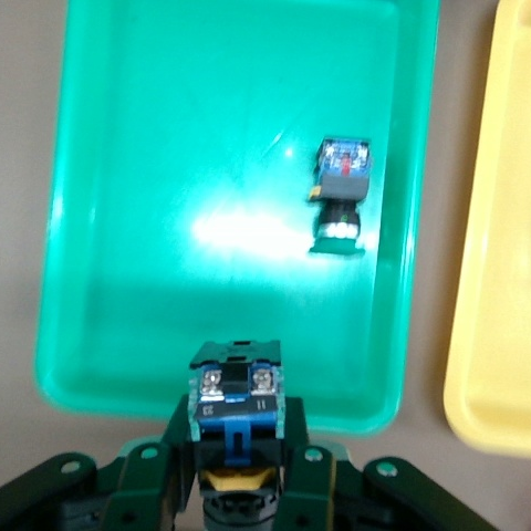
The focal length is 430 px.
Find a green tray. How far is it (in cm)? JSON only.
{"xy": [199, 105], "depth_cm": 31.1}
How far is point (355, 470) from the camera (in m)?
0.118
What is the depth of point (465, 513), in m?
0.094
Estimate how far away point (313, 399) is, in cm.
30.8
